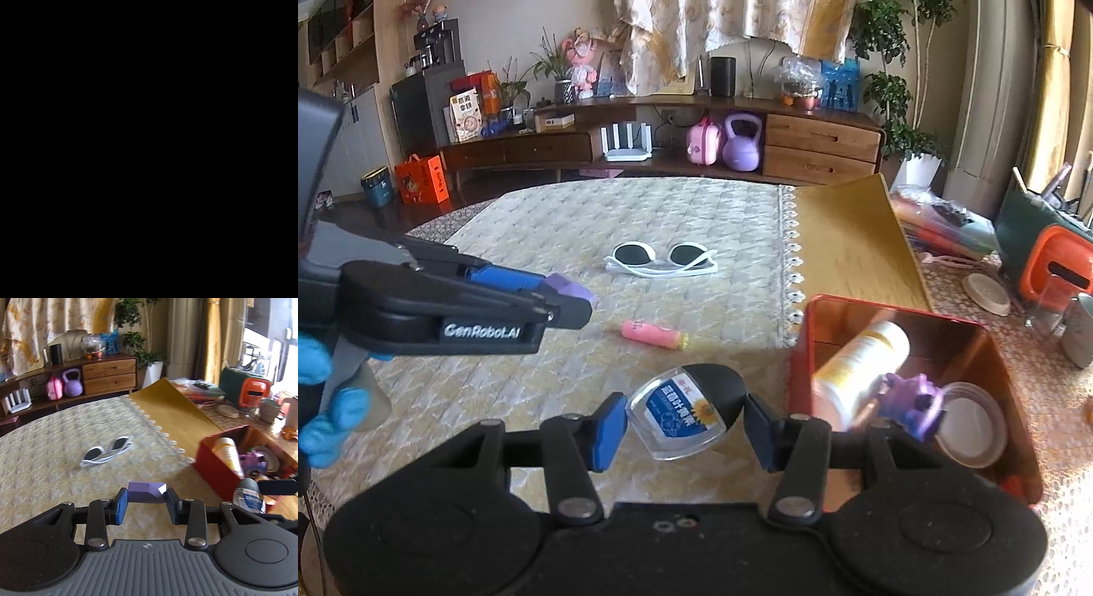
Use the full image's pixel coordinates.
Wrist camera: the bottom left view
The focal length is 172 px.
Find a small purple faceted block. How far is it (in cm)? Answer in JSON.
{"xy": [146, 492], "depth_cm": 14.4}
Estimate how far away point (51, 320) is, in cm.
105.6
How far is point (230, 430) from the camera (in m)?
0.348
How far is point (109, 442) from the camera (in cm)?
40.7
